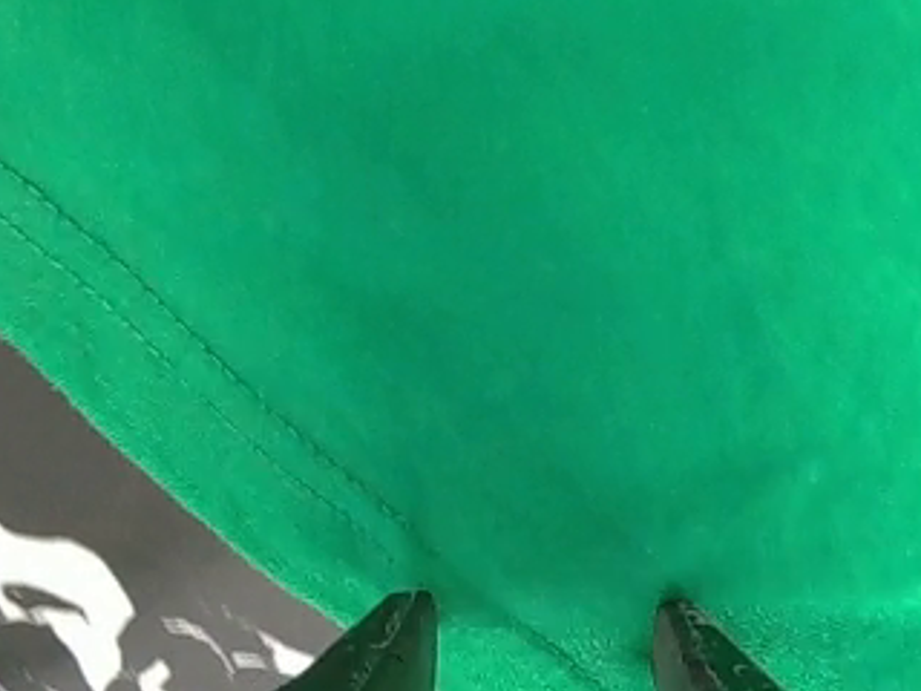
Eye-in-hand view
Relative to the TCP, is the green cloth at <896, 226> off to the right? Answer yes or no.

Yes.

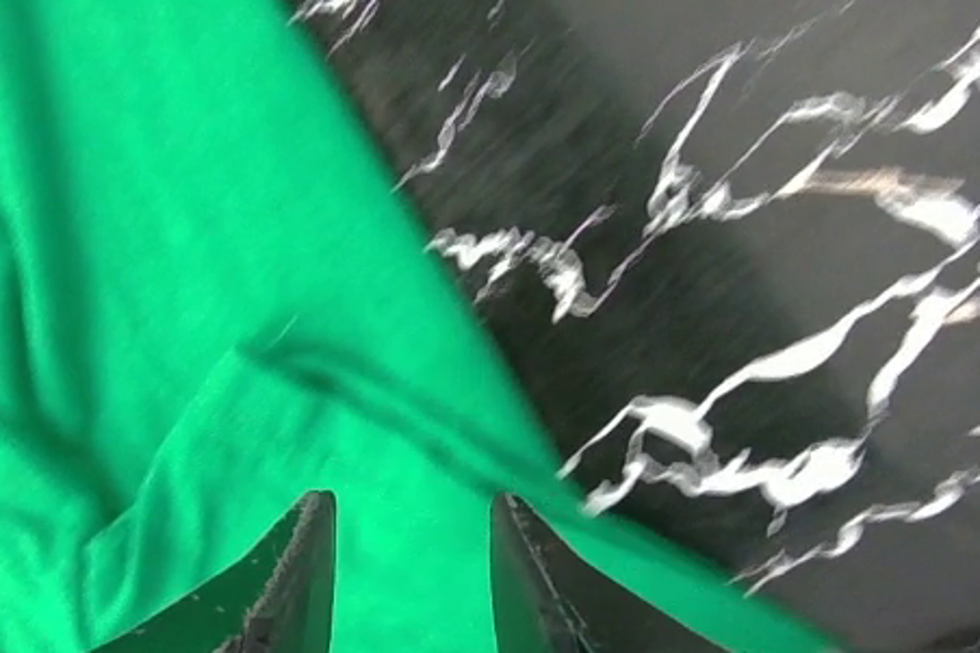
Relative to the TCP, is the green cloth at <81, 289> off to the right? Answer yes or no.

No.

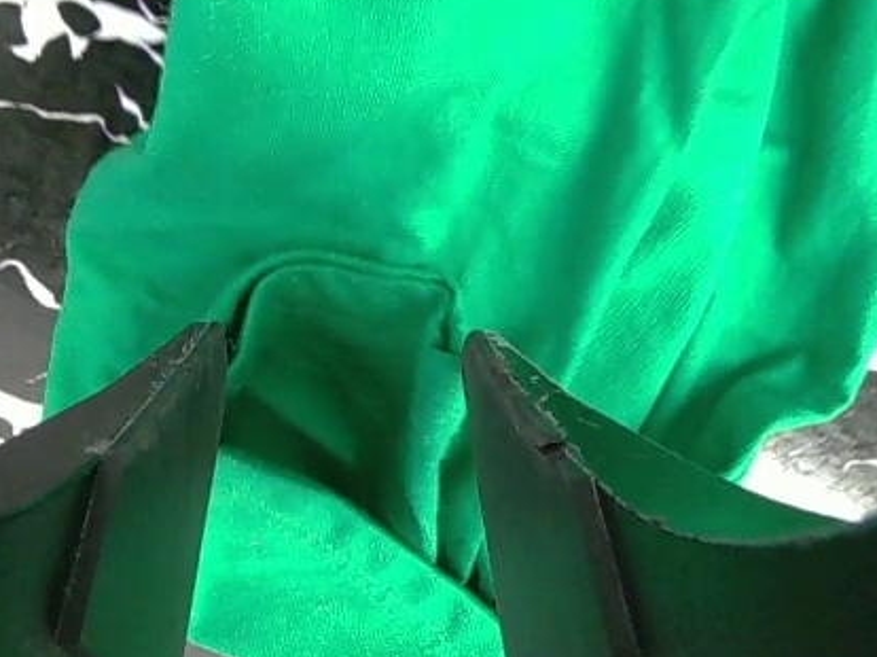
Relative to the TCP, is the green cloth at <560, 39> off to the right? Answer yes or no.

Yes.

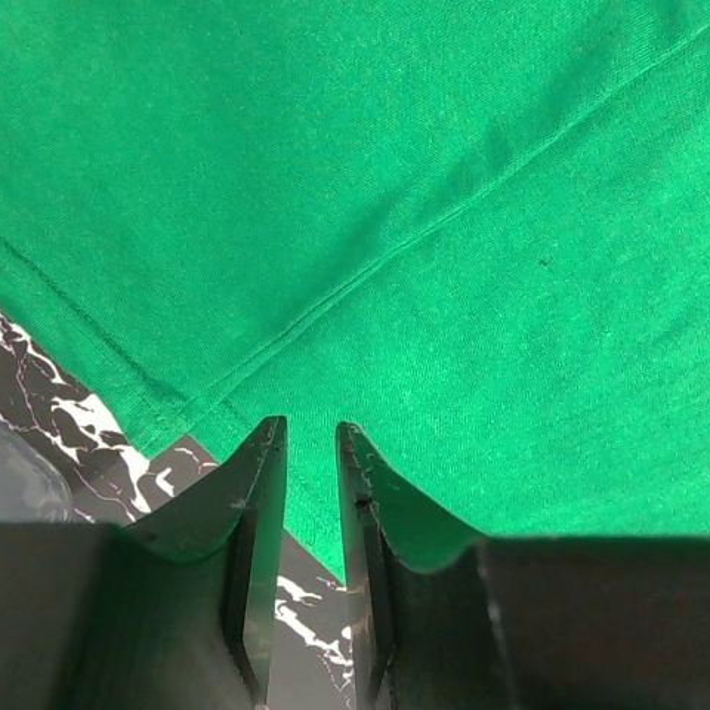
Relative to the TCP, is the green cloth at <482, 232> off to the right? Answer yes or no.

Yes.

